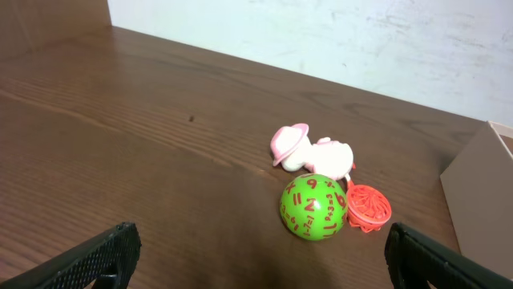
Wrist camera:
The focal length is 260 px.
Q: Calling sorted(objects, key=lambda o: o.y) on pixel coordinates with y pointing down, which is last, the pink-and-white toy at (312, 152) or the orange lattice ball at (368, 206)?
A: the orange lattice ball
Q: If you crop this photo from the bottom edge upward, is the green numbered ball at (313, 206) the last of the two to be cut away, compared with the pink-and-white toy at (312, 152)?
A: no
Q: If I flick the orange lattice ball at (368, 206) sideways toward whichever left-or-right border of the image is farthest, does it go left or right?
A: left
